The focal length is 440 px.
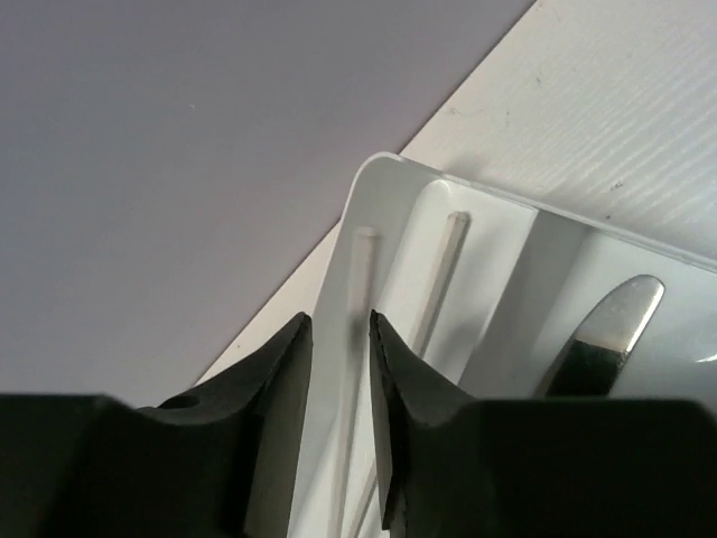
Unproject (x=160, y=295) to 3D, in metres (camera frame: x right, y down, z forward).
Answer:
(-0.122, 0.012, 0.268)

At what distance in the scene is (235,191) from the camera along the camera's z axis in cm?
21.3

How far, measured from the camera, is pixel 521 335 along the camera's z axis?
15.0 cm

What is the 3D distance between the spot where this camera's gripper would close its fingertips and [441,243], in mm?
64

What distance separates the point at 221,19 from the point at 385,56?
6.4cm

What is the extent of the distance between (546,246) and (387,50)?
10.0cm

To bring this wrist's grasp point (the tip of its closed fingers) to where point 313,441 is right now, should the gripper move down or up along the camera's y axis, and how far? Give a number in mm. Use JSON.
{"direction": "down", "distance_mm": 69}

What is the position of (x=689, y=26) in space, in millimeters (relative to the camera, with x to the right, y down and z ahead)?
(97, -73, 128)

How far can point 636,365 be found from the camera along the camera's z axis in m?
0.125

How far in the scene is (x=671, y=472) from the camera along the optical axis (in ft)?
0.101

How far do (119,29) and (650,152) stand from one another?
0.558 feet

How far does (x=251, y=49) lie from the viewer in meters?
0.158

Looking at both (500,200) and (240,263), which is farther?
(240,263)

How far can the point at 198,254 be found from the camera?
0.246 metres

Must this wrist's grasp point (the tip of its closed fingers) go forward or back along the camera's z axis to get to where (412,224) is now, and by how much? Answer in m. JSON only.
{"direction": "forward", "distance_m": 0.051}

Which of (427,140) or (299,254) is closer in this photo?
(427,140)

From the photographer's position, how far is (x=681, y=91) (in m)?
0.126

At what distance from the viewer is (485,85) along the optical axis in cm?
18.1

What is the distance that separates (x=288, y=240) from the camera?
0.256 metres

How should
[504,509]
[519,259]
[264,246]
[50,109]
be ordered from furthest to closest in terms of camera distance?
1. [264,246]
2. [50,109]
3. [519,259]
4. [504,509]

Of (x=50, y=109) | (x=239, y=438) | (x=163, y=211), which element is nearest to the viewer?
(x=239, y=438)

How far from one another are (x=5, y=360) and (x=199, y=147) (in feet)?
0.711

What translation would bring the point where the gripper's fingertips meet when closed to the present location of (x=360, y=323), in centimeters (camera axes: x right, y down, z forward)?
(0.7, 0.6, 6.2)

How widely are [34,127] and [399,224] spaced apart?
5.79 inches

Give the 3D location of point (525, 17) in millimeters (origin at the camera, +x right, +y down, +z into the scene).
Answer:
(66, -101, 170)

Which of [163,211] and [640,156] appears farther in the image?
[163,211]

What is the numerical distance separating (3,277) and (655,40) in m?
0.293
